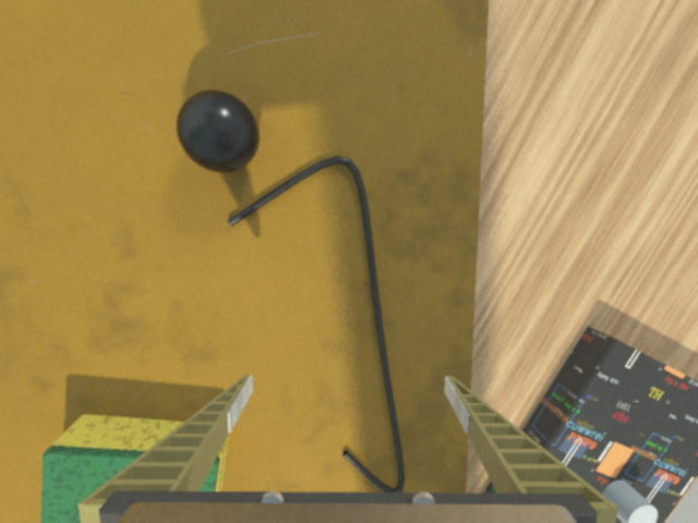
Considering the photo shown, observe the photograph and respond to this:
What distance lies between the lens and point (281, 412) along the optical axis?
8.81 inches

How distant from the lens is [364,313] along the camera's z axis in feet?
0.71

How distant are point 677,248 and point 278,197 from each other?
29.1 centimetres

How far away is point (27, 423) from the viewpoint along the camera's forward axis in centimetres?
20.3

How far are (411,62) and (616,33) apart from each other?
13.4 centimetres

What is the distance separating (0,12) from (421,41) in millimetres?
218

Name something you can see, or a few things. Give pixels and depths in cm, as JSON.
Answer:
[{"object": "book", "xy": [621, 421], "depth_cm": 23.4}, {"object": "ball", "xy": [217, 131], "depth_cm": 14.8}, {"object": "sponge", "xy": [101, 459], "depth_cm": 17.9}, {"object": "cap", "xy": [629, 503], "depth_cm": 22.9}]

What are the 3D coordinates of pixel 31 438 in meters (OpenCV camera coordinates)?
(-0.202, 0.113, 0.205)

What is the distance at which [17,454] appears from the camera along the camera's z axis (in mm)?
206

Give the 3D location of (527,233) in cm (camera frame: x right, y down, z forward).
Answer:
(12.3, -1.9, 22.1)

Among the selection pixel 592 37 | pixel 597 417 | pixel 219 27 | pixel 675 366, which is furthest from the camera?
pixel 675 366

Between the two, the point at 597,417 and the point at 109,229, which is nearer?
the point at 109,229

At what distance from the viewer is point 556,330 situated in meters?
0.24

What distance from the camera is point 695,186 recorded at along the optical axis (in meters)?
0.23

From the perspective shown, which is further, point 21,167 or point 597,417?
point 597,417

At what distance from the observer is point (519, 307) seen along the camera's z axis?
0.761 feet

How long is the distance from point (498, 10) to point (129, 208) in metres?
0.25

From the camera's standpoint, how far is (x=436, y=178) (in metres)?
0.20
